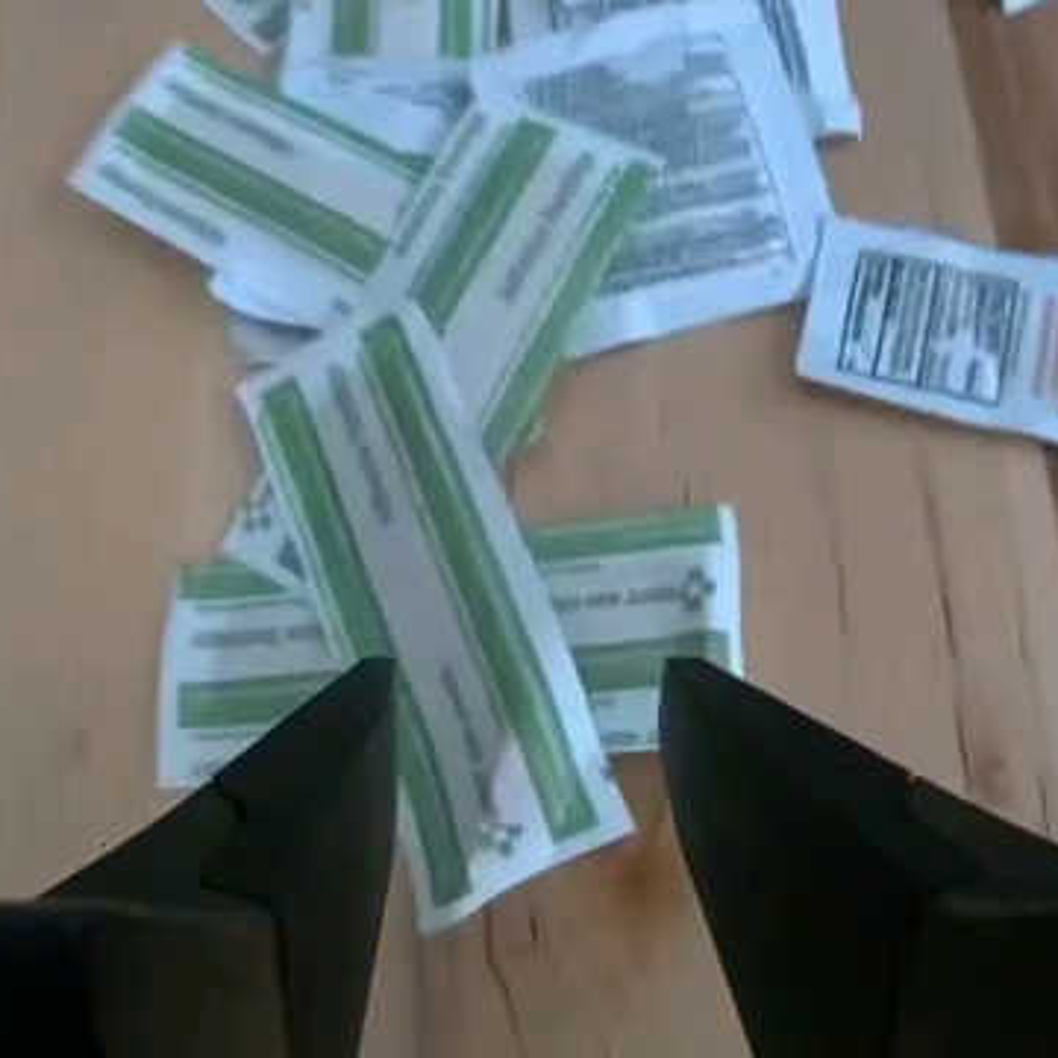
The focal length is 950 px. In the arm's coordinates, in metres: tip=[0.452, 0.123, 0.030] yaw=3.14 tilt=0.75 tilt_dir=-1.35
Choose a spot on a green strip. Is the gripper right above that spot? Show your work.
Green strip: pixel (515, 674)
Where the gripper would land: (566, 730)
Gap right in the picture ≈ -0.007 m
Gap up in the picture ≈ 0.008 m
Picture right, in the arm's axes = (cos(yaw), sin(yaw)) = (cos(3.14), sin(3.14)) = (-1.000, 0.002)
Picture up, in the arm's axes = (-sin(yaw), cos(yaw)) = (-0.002, -1.000)
Move = gap right × picture right + gap up × picture up = -0.007 × (-1.000, 0.002) + 0.008 × (-0.002, -1.000) = (0.007, -0.008) m
New position = tip + move = (0.452, 0.123) + (0.007, -0.008) = (0.459, 0.115) m
Distance to move = √(0.007² + (-0.008)²) = 0.011 m
Lined up (within 0.02 m)? 0.011 < 0.02, so yes
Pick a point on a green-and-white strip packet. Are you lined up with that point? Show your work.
Green-and-white strip packet: pixel (412, 548)
Where the gripper would land: (566, 730)
Gap right in the picture ≈ -0.022 m
Gap up in the picture ≈ 0.028 m
Picture right, in the arm's axes = (cos(yaw), sin(yaw)) = (cos(3.14), sin(3.14)) = (-1.000, 0.002)
Picture up, in the arm's axes = (-sin(yaw), cos(yaw)) = (-0.002, -1.000)
Move = gap right × picture right + gap up × picture up = -0.022 × (-1.000, 0.002) + 0.028 × (-0.002, -1.000) = (0.022, -0.028) m
New position = tip + move = (0.452, 0.123) + (0.022, -0.028) = (0.474, 0.095) m
Distance to move = √(0.022² + (-0.028)²) = 0.036 m
Lined up (within 0.02 m)? 0.036 ≥ 0.02, so no
